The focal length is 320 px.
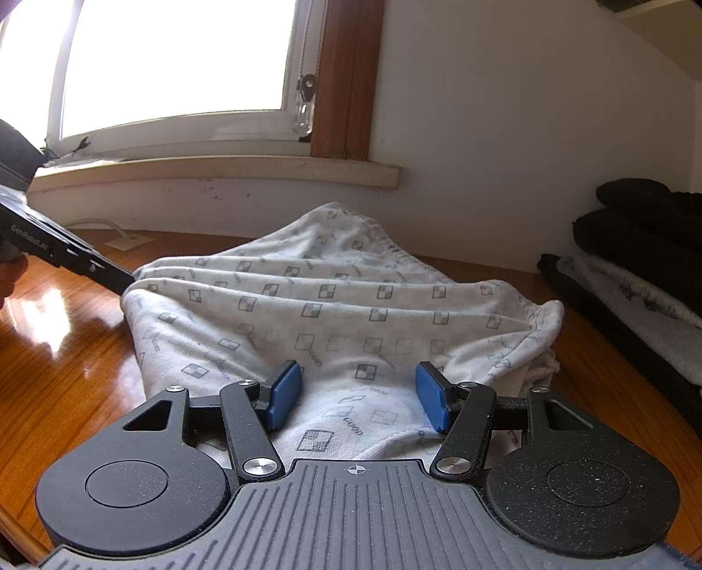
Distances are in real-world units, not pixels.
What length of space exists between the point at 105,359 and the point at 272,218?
298 millimetres

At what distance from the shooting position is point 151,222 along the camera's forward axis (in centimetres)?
43.6

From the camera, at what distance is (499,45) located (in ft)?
1.04

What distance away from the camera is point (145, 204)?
425 millimetres

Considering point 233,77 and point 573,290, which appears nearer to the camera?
point 573,290

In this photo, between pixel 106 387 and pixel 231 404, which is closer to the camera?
pixel 231 404

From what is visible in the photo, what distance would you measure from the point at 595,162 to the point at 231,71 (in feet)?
1.92

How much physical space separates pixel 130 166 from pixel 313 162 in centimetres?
27.4

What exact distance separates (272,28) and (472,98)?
35.2 centimetres

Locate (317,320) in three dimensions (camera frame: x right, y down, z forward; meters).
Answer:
(-0.017, 0.017, 0.166)

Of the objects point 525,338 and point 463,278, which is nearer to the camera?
point 525,338

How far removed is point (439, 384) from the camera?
0.334ft

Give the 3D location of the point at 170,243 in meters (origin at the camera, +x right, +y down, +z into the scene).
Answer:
(-0.248, -0.059, 0.398)

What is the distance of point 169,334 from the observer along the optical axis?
142 millimetres

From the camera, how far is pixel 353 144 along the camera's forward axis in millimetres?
386

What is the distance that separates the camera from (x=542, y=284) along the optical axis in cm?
39.1

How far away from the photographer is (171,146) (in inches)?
17.62

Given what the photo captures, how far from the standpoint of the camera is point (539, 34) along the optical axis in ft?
0.98

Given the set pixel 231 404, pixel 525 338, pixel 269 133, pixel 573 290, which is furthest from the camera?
pixel 269 133

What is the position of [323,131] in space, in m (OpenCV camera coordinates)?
(-0.035, -0.195, 0.379)

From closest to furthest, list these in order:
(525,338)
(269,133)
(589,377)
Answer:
(525,338), (589,377), (269,133)

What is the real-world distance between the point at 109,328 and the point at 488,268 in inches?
17.22

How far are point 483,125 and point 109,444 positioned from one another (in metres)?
0.45
